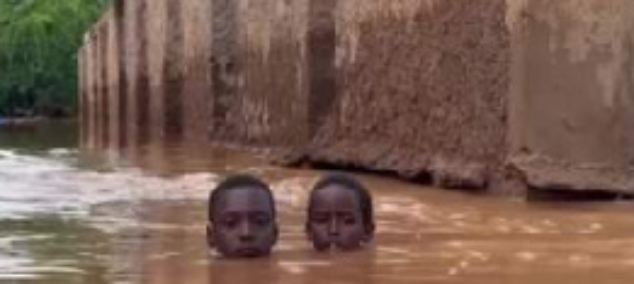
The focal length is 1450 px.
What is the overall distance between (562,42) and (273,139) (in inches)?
215

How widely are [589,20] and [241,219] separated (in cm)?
239

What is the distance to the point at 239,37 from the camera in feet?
44.4

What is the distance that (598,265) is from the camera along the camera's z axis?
153 inches

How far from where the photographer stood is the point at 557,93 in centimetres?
596

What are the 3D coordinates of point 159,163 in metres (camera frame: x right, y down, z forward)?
(-1.13, 0.16, 10.44)

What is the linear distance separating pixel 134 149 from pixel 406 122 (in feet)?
23.5

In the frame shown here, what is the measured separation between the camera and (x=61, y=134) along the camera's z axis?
923 inches

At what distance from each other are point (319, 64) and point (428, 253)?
17.9 ft

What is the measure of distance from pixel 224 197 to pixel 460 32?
2.89m

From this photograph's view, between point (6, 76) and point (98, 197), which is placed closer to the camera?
point (98, 197)

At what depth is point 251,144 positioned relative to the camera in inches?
483

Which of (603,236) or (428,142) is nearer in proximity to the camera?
(603,236)

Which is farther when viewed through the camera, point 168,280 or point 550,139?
point 550,139

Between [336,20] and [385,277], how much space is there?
5715 millimetres

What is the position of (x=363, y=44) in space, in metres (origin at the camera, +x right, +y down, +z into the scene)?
(0.27, -0.57, 8.56)

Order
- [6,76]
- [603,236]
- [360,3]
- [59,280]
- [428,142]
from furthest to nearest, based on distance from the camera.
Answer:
1. [6,76]
2. [360,3]
3. [428,142]
4. [603,236]
5. [59,280]

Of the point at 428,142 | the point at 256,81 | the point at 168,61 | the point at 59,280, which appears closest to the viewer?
the point at 59,280

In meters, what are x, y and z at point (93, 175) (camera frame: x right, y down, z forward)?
(-1.35, 0.21, 8.80)

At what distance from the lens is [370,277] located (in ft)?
12.3

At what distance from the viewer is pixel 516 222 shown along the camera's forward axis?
5.10 metres

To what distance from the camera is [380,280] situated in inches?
146

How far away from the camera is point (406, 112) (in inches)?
300
